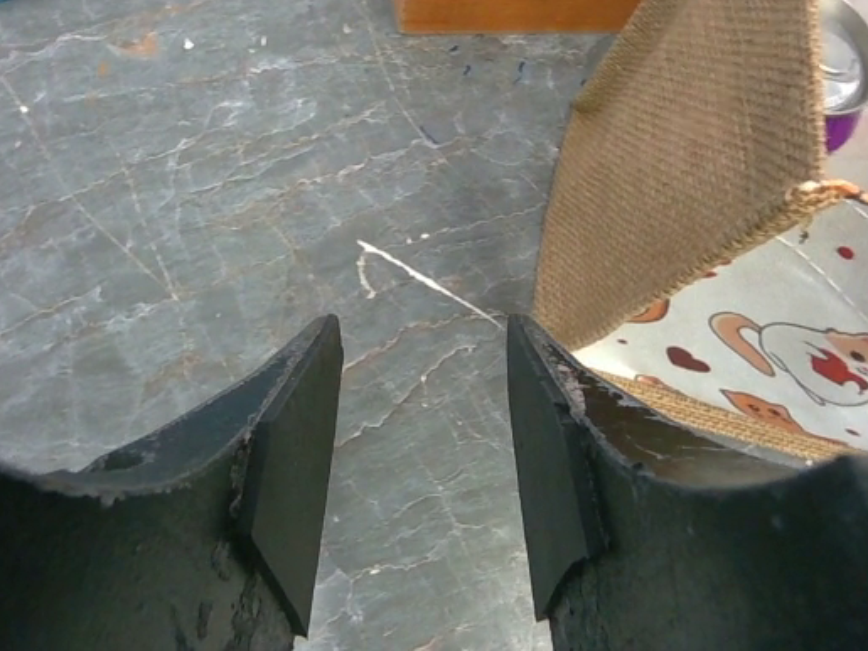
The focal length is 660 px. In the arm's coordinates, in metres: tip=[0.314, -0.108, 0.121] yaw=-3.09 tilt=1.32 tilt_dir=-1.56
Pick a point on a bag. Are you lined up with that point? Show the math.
Bag: pixel (742, 289)
Where the gripper would land if lowered vertically: (377, 417)
Error right in the image ≈ 0.088 m
Error up in the image ≈ 0.016 m
Image right, in the arm's axes = (cos(yaw), sin(yaw)) = (cos(-3.09), sin(-3.09)) = (-0.999, -0.052)
Image up, in the arm's axes = (-sin(yaw), cos(yaw)) = (0.052, -0.999)
Move = error right × image right + error up × image up = 0.088 × (-0.999, -0.052) + 0.016 × (0.052, -0.999) = (-0.087, -0.021) m
Goal = tip + move = (0.314, -0.108) + (-0.087, -0.021) = (0.227, -0.129) m
Length of the move = √((-0.087)² + (-0.021)²) = 0.089 m
Lined up (within 0.02 m)? 0.089 ≥ 0.02, so no
